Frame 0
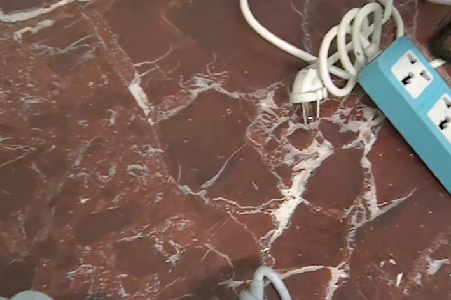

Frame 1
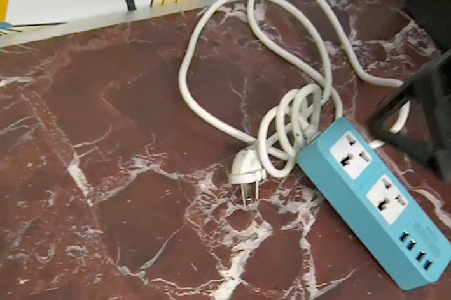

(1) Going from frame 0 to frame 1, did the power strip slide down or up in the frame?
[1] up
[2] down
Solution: [2] down
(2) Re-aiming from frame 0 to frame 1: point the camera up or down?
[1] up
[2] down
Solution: [1] up
